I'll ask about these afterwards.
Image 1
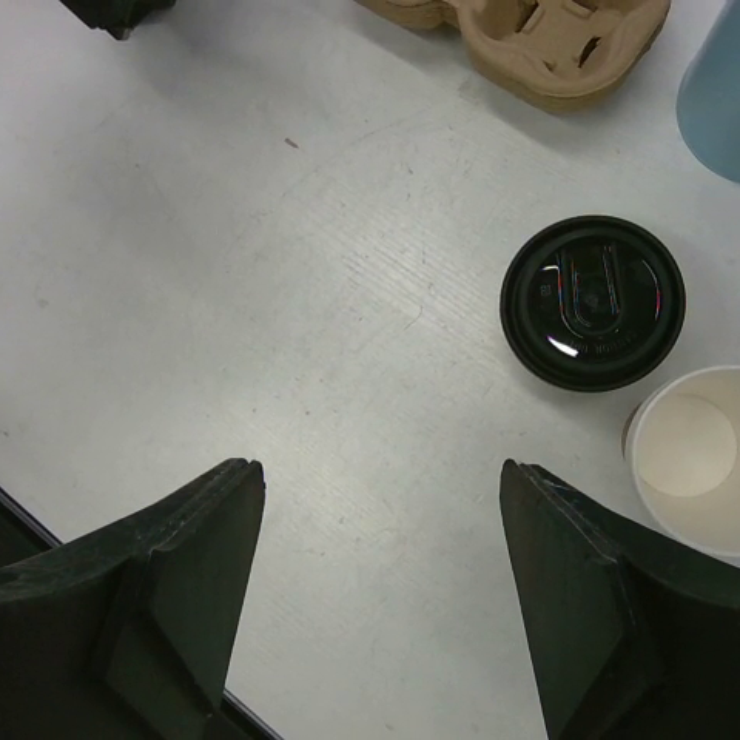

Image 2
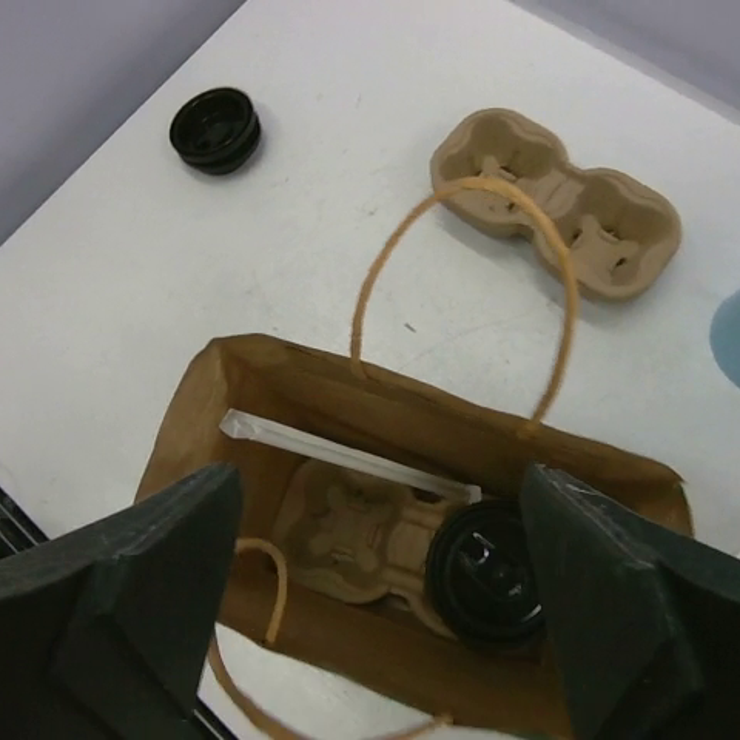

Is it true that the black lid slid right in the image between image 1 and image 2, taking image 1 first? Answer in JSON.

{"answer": "no"}

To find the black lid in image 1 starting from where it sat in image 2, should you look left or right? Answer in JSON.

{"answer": "right"}

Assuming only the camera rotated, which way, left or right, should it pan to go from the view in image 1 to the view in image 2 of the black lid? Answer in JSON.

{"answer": "right"}

